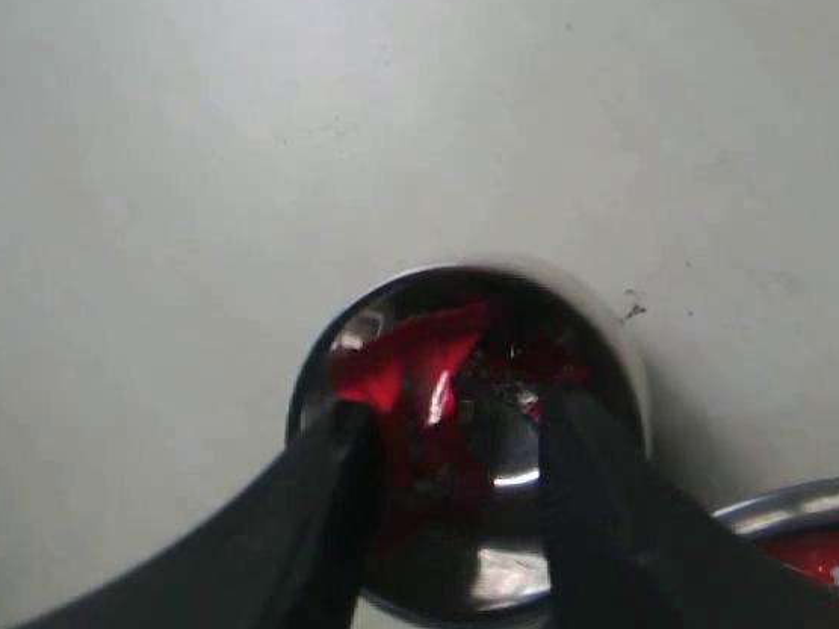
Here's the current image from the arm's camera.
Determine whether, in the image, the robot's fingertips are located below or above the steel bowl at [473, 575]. The robot's fingertips appear above the steel bowl at [473, 575] in the image.
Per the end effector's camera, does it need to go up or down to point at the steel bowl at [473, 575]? To aim directly at the steel bowl at [473, 575], the end effector must shift, in its own camera frame, down.
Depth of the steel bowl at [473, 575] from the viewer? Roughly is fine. The z-distance from the camera to the steel bowl at [473, 575] is 133 millimetres.
